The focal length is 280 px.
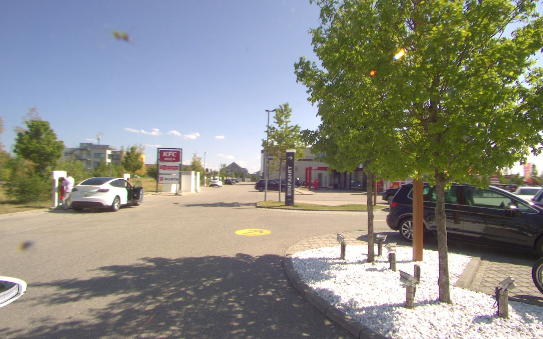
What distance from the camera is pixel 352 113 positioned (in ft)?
11.6

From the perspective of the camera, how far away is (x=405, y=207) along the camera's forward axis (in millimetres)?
7377

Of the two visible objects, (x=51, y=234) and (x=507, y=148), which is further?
(x=51, y=234)

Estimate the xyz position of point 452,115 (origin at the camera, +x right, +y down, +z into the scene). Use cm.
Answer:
(212, -67, 327)

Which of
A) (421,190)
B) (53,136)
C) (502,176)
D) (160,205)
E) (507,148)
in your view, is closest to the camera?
(502,176)

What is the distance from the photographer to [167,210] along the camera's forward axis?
46.0 ft

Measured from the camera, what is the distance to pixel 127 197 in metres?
14.9

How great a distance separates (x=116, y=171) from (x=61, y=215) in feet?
244

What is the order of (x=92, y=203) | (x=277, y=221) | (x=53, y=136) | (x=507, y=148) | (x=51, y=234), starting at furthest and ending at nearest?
(x=53, y=136)
(x=92, y=203)
(x=277, y=221)
(x=51, y=234)
(x=507, y=148)

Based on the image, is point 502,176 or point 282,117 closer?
point 502,176

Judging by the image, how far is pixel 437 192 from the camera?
3.35 m

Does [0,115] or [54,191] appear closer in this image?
[54,191]

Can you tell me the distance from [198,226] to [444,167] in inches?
305

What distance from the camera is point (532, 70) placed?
8.80ft

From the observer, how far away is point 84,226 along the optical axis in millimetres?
9010

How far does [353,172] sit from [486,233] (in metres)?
3.65

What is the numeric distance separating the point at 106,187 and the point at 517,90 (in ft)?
48.1

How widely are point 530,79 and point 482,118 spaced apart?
517 mm

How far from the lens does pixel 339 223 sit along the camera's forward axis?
10.4m

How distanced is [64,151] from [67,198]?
10599 millimetres

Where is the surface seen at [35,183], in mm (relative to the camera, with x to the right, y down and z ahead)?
(-12622, 470, 14801)

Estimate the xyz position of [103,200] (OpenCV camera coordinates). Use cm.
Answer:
(-785, 114, 1297)

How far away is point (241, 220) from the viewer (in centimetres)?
1045
